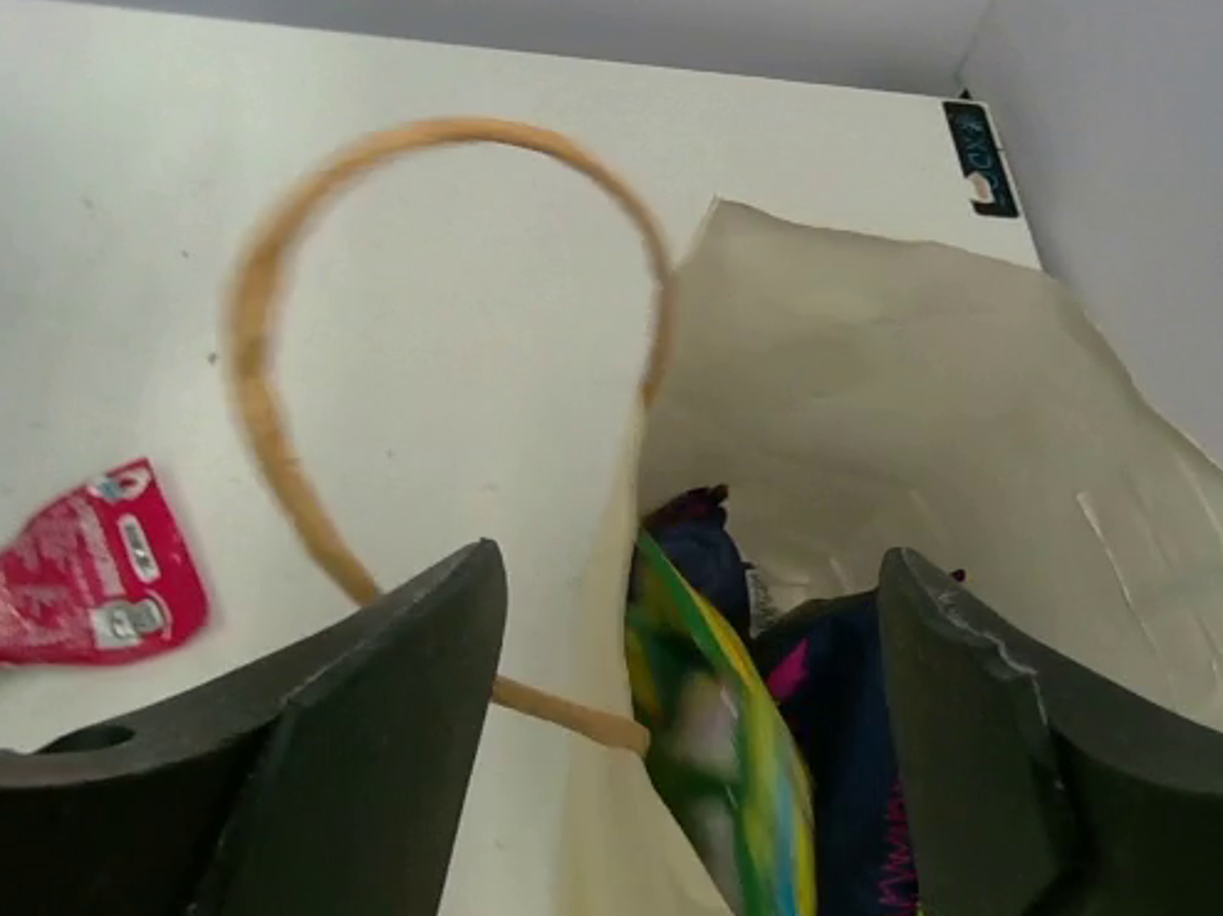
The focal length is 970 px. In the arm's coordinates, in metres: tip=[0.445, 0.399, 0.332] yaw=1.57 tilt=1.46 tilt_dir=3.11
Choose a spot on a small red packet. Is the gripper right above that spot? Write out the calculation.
Small red packet: at (95, 585)
Where the gripper would land: (529, 887)
Error right in the picture ~ -0.196 m
Error up in the picture ~ 0.108 m
Picture right, in the arm's axes = (cos(yaw), sin(yaw)) = (cos(1.57), sin(1.57)) = (0.001, 1.000)
Picture up, in the arm's axes = (-sin(yaw), cos(yaw)) = (-1.000, 0.001)
Move = error right * picture right + error up * picture up = -0.196 * (0.001, 1.000) + 0.108 * (-1.000, 0.001) = (-0.108, -0.196) m
New position = tip + move = (0.445, 0.399) + (-0.108, -0.196) = (0.337, 0.203) m
Distance to move = sqrt((-0.108)**2 + (-0.196)**2) = 0.224 m
Lined up (within 0.02 m)? 0.224 >= 0.02, so no
